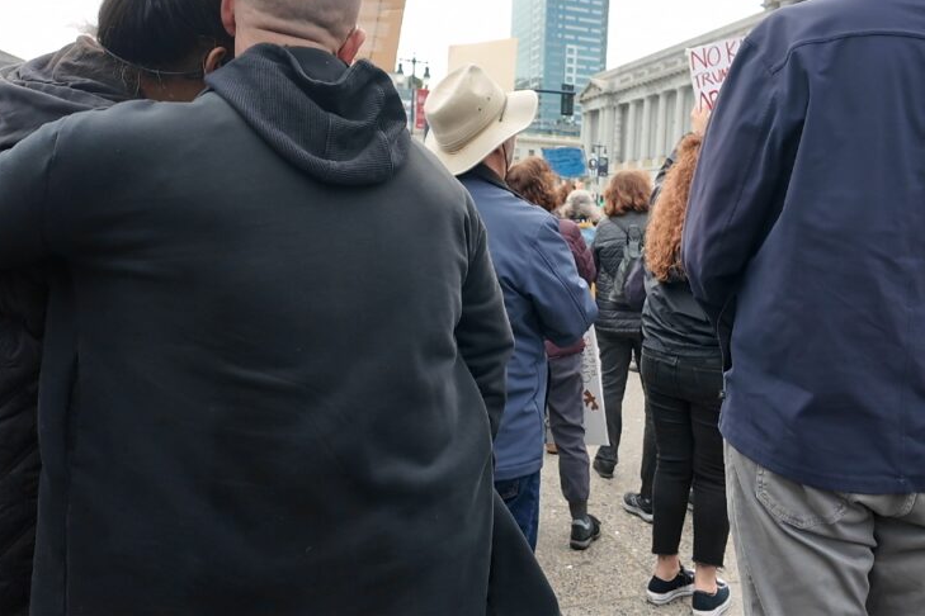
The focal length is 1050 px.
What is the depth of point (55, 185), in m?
1.447
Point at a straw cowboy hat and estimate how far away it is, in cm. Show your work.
Location: (475, 117)
Endpoints: (426, 142), (533, 91)
Span in the image = sqrt((533 - 426)**2 + (142 - 91)**2) = 119 px
True span ~ 31.6 cm
Distance = focal length * true span / span in the image = 1050 * 31.6 / 119 = 278.8 cm
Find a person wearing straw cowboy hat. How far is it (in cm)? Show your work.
Location: (517, 264)
Endpoints: (481, 70), (532, 545)
Span in the image = sqrt((532 - 481)**2 + (545 - 70)**2) = 478 px
True span ~ 126.5 cm
Distance = focal length * true span / span in the image = 1050 * 126.5 / 478 = 277.9 cm
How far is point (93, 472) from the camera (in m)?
1.499
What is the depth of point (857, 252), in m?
1.806
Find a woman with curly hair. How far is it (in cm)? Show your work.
Location: (565, 360)
Endpoints: (542, 157), (585, 548)
Span in the image = sqrt((585 - 542)**2 + (548 - 157)**2) = 393 px
True span ~ 145.2 cm
Distance = focal length * true span / span in the image = 1050 * 145.2 / 393 = 387.9 cm
